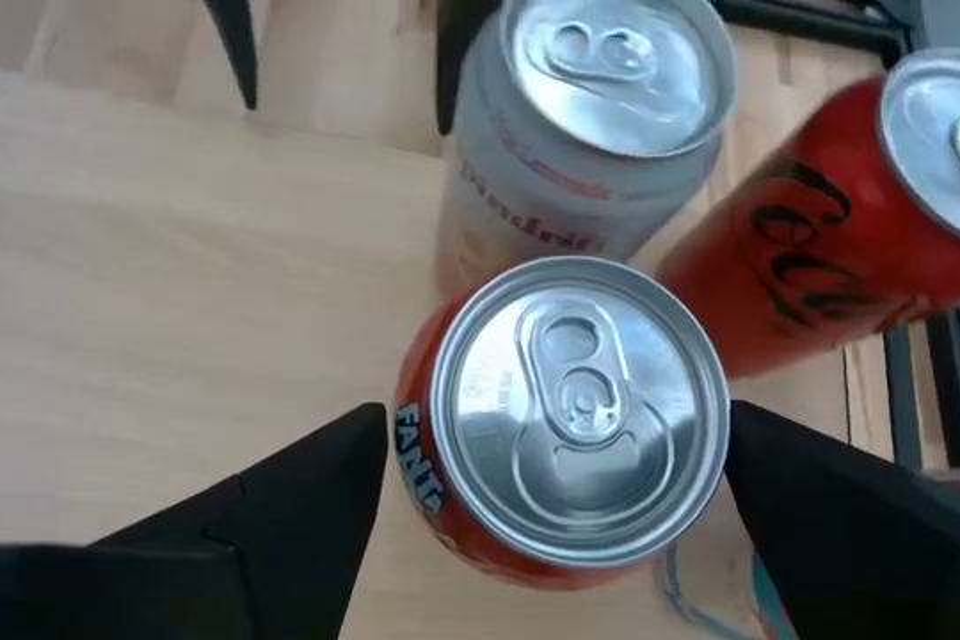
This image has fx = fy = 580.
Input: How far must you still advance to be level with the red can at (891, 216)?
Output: 4 cm
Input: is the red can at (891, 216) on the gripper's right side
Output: Yes
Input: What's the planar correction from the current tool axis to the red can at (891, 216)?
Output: 8 cm to the right, 3 cm up
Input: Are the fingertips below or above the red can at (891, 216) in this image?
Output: Below
